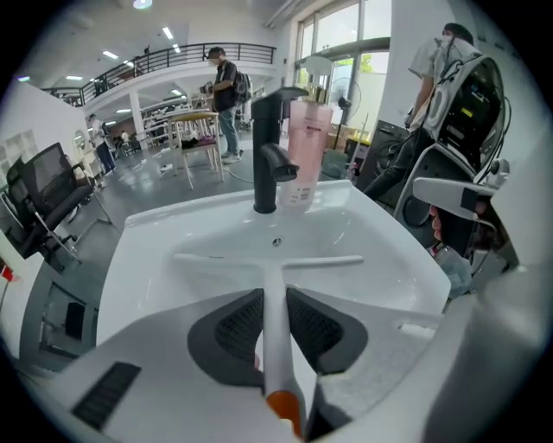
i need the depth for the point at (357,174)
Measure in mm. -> 1671 millimetres
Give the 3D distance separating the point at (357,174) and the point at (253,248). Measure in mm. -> 2053 millimetres
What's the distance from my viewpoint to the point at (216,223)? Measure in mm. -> 219 millimetres
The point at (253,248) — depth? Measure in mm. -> 220 millimetres
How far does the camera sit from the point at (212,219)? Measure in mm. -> 225 millimetres
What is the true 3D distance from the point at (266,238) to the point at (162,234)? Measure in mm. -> 190 millimetres
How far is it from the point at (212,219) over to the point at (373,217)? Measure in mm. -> 318 millimetres
